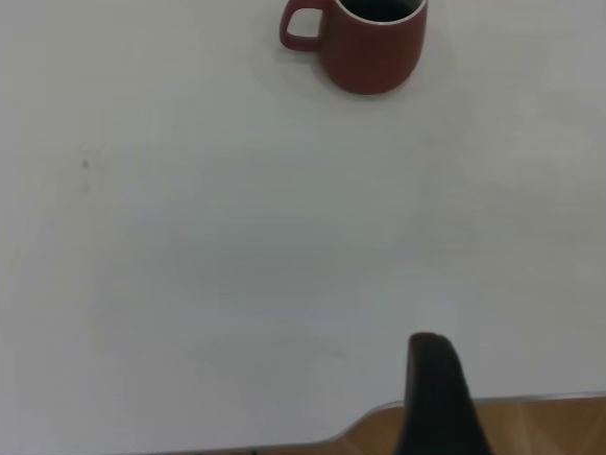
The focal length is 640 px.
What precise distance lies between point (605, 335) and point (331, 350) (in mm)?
208

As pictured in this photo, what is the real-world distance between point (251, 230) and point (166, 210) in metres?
0.07

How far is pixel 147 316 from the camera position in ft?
1.57

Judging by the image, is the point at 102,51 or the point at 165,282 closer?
the point at 165,282

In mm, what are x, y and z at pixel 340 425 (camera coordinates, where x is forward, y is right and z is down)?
(447, 26, 139)

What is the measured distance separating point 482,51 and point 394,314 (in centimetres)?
28.1

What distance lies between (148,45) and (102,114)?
0.09 metres

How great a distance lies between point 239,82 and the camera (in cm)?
58.2

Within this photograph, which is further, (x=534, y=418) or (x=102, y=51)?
(x=534, y=418)

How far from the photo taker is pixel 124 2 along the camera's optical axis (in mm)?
622

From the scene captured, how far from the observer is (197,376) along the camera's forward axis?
46.1cm

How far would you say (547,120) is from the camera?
57.1cm

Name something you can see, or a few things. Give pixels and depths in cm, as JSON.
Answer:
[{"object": "cup", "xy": [376, 38], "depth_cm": 51.3}]

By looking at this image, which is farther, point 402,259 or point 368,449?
point 368,449

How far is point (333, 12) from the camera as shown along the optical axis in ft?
1.72

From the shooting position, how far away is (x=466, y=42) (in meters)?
0.61

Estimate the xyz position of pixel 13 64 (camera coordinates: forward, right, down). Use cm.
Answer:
(58.4, -25.8, -14.6)

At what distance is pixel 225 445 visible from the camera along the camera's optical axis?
0.44 meters
